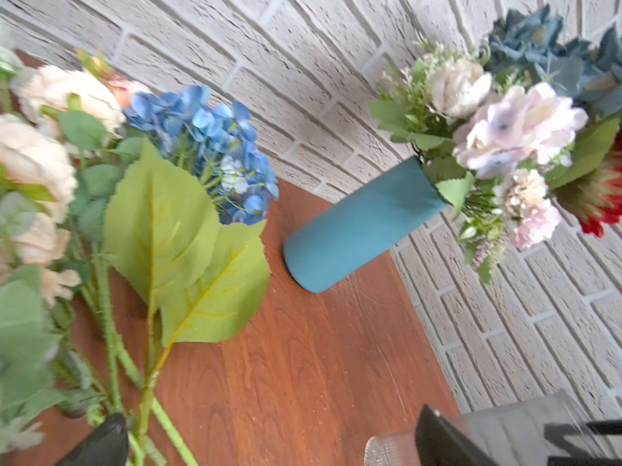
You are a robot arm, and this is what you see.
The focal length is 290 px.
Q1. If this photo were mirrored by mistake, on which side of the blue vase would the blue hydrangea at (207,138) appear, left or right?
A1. right

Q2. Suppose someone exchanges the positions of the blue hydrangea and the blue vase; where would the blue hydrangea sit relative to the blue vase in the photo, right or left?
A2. right

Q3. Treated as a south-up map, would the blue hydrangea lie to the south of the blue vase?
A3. yes

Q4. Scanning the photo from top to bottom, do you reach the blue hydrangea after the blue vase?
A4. no

